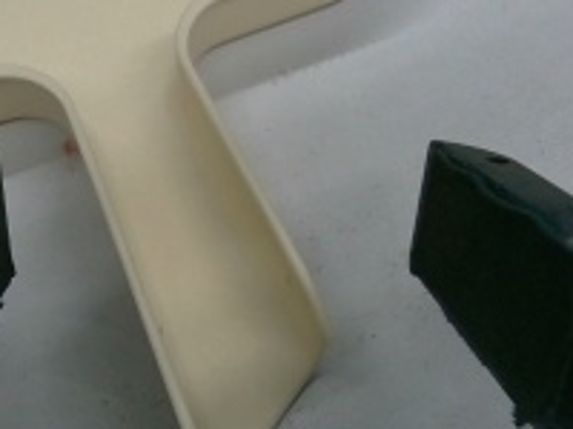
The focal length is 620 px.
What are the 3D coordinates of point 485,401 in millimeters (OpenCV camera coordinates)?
(34, 33, 116)

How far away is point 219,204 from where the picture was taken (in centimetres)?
12.5

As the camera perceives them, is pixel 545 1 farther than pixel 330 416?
Yes

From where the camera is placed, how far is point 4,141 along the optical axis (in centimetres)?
12.6

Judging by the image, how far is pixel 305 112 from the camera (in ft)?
0.447

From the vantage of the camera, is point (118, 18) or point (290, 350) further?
point (118, 18)

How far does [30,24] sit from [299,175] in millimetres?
73

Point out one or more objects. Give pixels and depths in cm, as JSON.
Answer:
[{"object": "cream dustpan", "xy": [1, 10], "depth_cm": 14.0}]

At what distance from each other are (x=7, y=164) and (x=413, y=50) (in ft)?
0.305

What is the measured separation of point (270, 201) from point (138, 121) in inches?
1.32

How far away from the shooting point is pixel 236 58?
0.140 meters

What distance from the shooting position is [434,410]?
11.4 centimetres

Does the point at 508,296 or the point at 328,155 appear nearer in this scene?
the point at 508,296

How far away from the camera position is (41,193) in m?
0.122

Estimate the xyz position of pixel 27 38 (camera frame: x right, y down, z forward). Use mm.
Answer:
(-60, -41, 137)

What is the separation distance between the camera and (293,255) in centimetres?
11.8

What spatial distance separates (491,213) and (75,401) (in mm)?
75

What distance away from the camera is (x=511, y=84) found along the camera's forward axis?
0.476 feet
